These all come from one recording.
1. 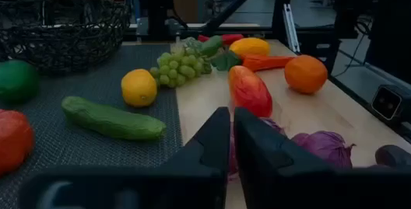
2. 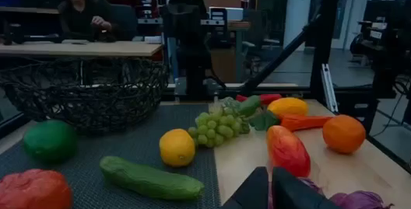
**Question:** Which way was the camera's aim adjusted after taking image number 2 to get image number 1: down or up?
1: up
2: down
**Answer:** 2

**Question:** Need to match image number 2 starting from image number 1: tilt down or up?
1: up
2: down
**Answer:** 1

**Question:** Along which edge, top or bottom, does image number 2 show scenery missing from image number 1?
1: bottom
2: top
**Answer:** 2

